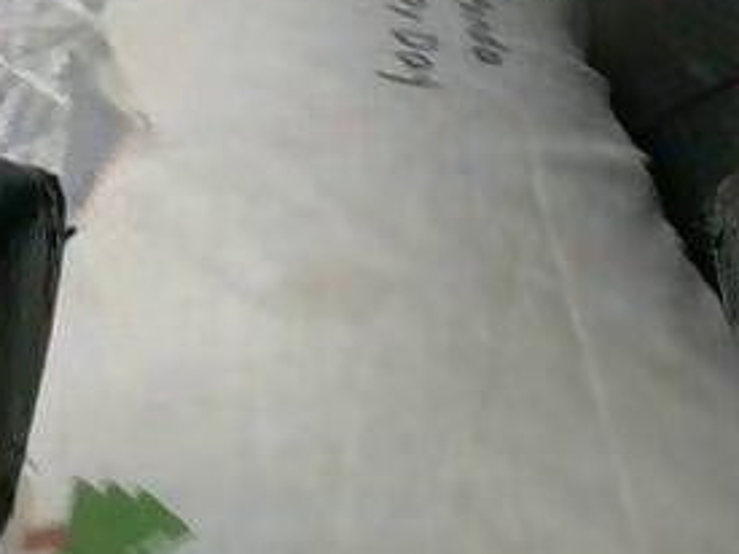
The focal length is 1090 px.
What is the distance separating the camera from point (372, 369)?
39.9 centimetres

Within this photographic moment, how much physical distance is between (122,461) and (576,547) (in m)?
0.15

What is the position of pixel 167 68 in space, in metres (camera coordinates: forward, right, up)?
(0.566, -0.106, 0.109)

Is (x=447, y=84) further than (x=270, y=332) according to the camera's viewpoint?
Yes

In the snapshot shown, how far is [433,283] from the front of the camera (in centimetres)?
42.7

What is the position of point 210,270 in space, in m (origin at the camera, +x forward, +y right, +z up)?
(0.442, -0.064, 0.003)

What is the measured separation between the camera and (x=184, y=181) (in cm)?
48.4

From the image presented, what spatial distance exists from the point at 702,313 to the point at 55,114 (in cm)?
48.6

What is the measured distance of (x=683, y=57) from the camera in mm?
654

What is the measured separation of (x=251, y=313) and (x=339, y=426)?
0.203 ft

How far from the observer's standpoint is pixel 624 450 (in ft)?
1.29

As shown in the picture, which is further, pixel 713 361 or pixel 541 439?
pixel 713 361

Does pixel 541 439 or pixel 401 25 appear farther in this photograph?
pixel 401 25

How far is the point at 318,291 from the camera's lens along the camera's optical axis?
0.42 m

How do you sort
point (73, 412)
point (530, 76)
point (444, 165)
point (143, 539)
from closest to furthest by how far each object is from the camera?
point (143, 539) → point (73, 412) → point (444, 165) → point (530, 76)

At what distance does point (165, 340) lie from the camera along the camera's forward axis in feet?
1.39

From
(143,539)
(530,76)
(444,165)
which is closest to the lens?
(143,539)

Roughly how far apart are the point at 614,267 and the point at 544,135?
0.284 feet

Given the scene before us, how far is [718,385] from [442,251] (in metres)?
0.12

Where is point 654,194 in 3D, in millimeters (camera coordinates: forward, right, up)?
(551, 140, 41)

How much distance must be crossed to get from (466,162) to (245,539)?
0.649 ft

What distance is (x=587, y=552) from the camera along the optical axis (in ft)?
1.20

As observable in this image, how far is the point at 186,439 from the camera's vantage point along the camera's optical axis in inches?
15.31
